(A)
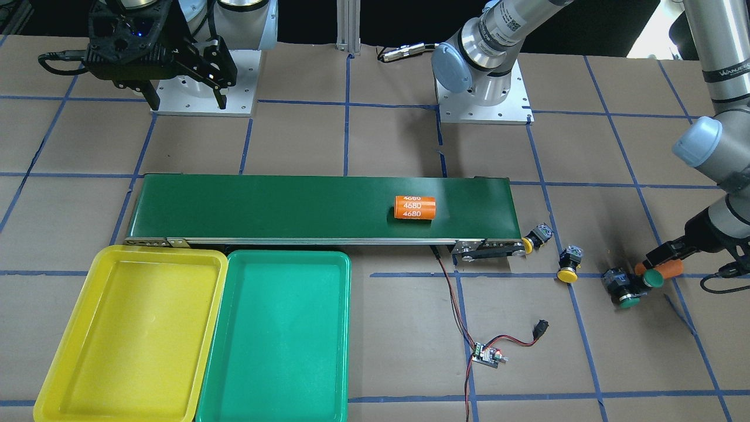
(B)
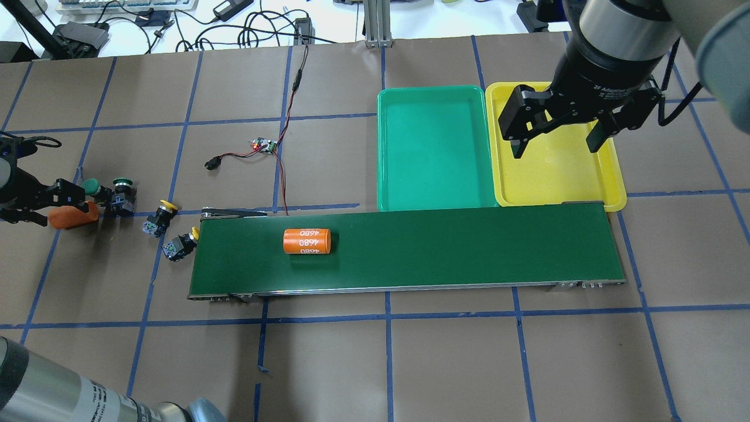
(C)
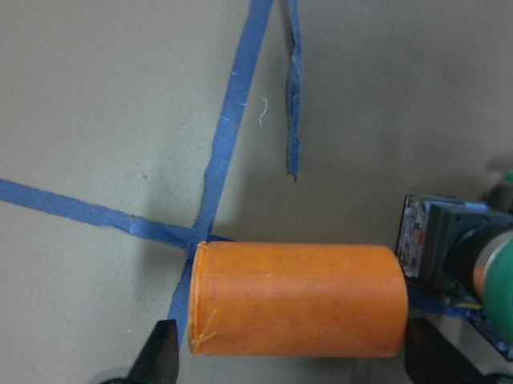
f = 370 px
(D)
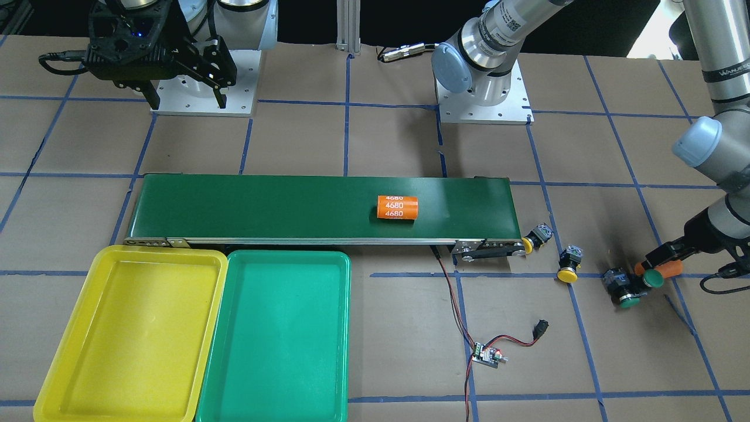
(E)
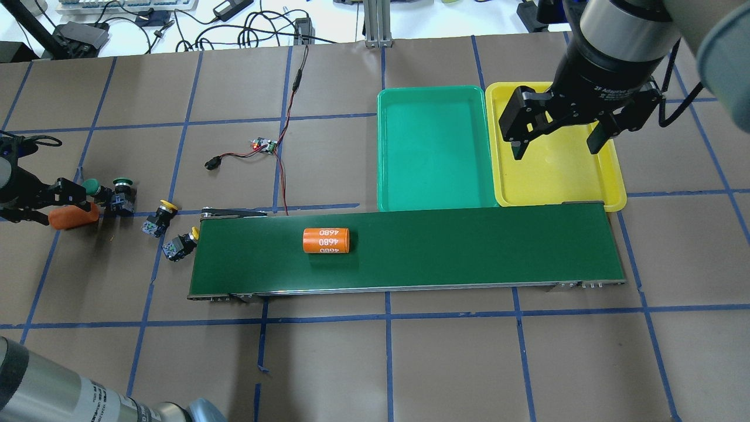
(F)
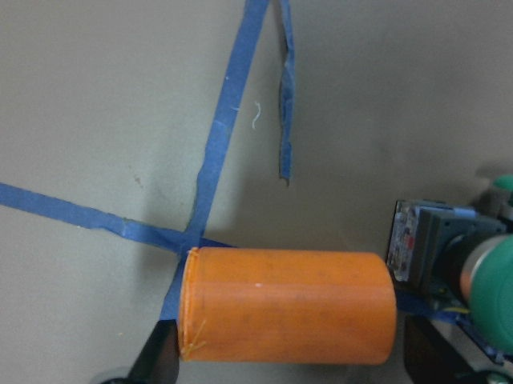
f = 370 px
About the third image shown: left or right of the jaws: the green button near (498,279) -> It's right for the green button near (498,279).
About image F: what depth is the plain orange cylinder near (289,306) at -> That's 13.8 cm.
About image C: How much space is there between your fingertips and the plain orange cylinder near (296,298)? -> Estimated at 2.9 cm.
